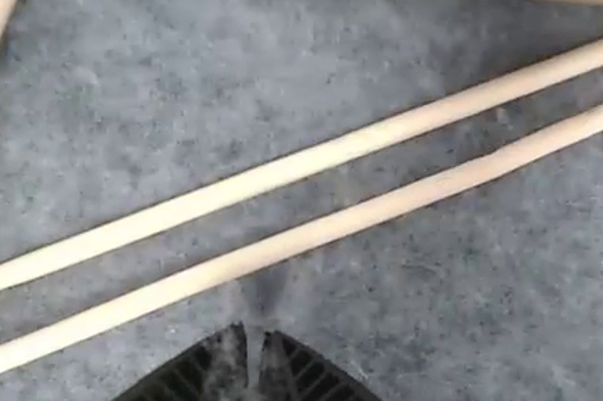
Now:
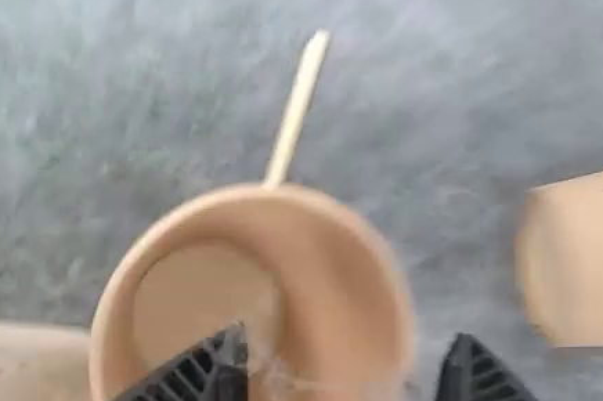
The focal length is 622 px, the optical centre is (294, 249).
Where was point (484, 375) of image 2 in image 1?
on the gripper
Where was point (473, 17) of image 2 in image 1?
out of view
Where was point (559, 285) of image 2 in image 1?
out of view
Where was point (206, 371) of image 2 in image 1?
on the gripper
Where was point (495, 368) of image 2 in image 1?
on the gripper
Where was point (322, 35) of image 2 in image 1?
out of view
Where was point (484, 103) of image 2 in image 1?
out of view
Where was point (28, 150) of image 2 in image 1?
out of view
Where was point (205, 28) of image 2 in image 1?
out of view
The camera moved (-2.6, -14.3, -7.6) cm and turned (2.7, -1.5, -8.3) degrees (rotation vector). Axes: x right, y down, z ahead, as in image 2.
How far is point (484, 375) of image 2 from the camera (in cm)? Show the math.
In image 1: it moves with the camera, so can't triangulate
Depth by eye ≈ 11.7 cm
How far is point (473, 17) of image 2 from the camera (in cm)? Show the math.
In image 1: out of view, so can't triangulate
Depth by eye ≈ 23.6 cm
